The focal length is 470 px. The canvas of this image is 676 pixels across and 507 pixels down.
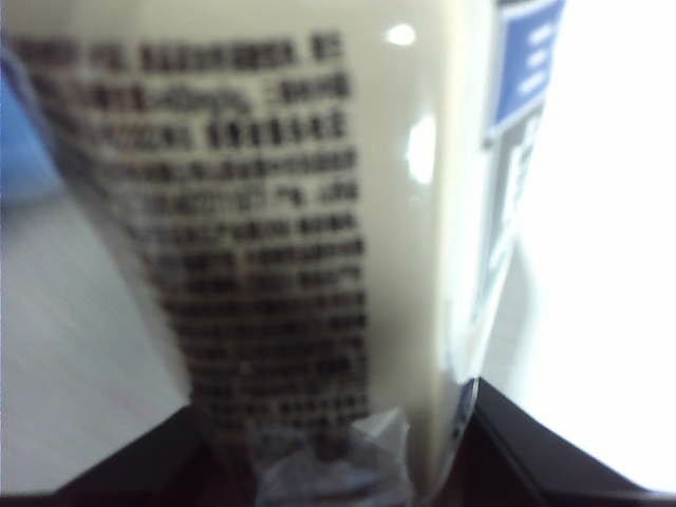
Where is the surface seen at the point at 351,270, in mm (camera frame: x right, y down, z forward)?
(1, 3, 65)

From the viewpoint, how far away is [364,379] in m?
0.072

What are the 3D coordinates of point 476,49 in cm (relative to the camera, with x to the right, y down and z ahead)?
(2.0, -3.1, 7.3)

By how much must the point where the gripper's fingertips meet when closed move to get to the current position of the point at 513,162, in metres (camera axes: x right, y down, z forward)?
(0.051, -0.057, 0.024)

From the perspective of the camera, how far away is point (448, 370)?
0.086 metres

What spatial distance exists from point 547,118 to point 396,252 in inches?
6.12

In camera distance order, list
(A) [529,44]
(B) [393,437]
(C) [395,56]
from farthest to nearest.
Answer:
(A) [529,44]
(B) [393,437]
(C) [395,56]

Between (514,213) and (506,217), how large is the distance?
22mm

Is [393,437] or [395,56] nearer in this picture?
[395,56]

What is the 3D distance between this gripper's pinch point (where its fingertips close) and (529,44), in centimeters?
9.7

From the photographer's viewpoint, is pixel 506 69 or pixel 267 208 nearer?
pixel 267 208

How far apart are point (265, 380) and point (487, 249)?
0.089 meters

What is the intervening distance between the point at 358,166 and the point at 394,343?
0.028m

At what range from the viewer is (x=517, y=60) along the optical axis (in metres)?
0.113

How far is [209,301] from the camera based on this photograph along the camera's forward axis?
6.6cm

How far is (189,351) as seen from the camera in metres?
0.071

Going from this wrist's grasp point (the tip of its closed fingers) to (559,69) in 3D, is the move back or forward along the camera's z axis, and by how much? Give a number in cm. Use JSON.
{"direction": "forward", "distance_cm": 6.1}

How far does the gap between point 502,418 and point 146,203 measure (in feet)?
0.228

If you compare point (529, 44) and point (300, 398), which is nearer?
point (300, 398)

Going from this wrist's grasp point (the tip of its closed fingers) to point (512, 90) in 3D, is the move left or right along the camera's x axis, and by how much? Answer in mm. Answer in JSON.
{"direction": "right", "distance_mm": 39}

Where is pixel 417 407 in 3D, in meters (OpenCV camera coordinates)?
(0.012, 0.025, 0.078)

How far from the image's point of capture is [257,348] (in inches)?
2.73

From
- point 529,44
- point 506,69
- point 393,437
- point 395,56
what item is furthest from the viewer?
point 529,44

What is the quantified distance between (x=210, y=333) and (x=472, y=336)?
13.0 cm

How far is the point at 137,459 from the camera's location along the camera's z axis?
0.075 m

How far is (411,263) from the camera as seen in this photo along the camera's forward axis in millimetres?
68

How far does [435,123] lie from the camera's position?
6.4cm
